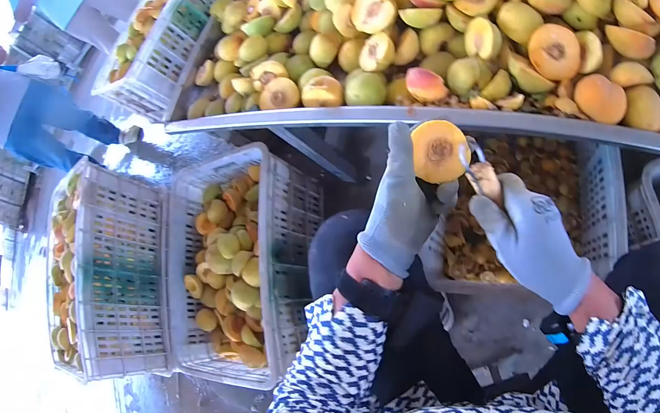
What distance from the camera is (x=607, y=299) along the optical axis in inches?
7.80

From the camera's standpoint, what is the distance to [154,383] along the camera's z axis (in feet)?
3.504

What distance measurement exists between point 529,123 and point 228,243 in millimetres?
628

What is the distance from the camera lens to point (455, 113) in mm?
362

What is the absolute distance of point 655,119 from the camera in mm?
241

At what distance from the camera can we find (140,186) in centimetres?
80.4

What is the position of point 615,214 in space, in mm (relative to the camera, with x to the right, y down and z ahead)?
(441, 9, 380)

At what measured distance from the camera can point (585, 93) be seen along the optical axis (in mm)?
282

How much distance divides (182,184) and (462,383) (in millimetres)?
816

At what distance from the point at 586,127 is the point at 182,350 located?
3.018ft

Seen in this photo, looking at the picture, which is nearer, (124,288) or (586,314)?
(586,314)

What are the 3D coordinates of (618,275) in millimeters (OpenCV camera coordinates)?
(326, 81, 269)

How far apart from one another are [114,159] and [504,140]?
183.5 centimetres

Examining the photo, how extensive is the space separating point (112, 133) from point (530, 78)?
1811mm

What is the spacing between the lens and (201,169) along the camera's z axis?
0.822 metres

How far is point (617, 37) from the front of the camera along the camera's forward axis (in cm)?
24.4

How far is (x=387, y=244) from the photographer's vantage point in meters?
0.305

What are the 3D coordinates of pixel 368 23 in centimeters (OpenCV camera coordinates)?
(4.2, -26.4, 42.9)

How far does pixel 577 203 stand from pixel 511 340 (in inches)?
13.72
